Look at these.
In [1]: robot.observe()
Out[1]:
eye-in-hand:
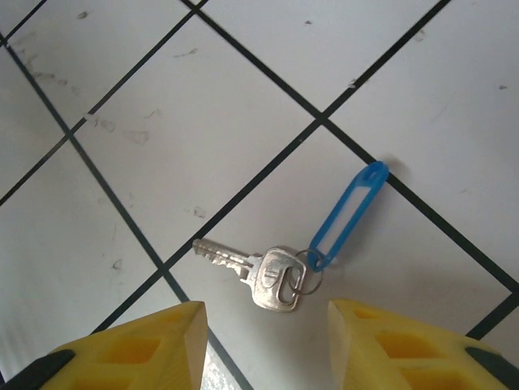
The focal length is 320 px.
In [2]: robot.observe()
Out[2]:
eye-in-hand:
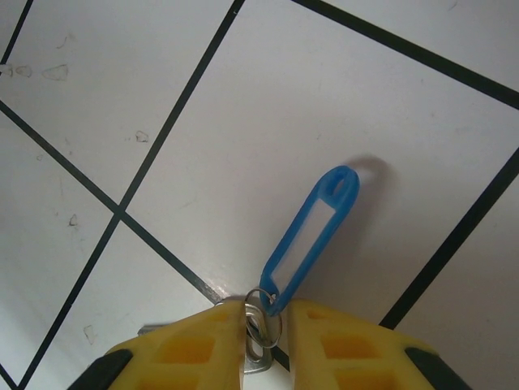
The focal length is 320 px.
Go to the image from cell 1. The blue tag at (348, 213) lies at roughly 13 centimetres from the camera.
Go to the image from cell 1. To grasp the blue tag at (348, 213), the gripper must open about 1 centimetre.
